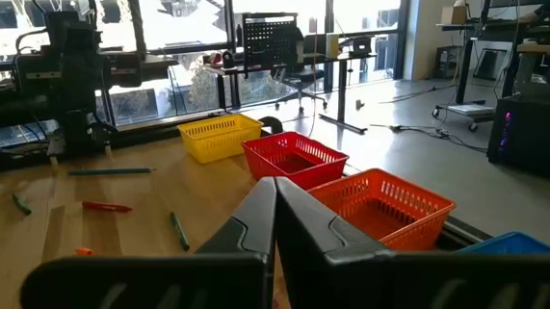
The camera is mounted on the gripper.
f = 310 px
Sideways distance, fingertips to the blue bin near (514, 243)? 252 mm right
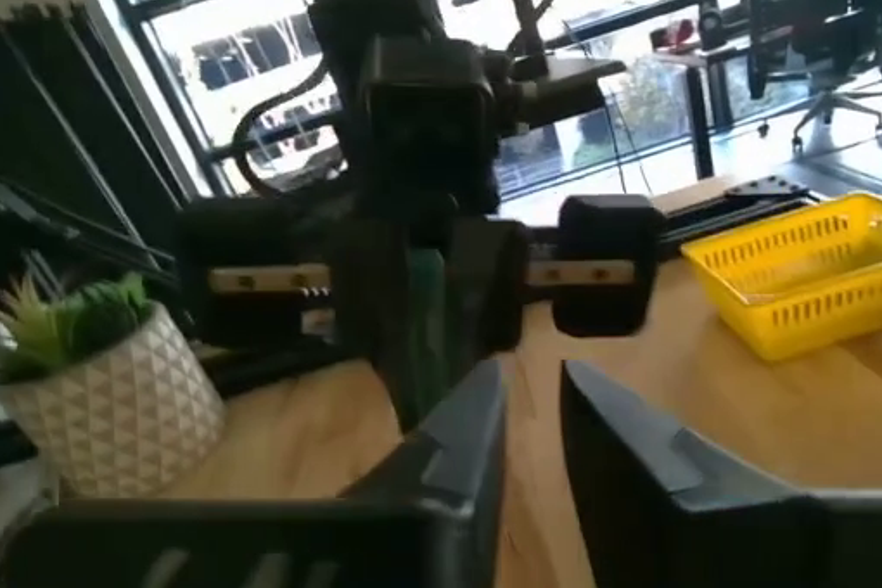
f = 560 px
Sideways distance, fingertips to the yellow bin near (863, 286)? 230 mm right
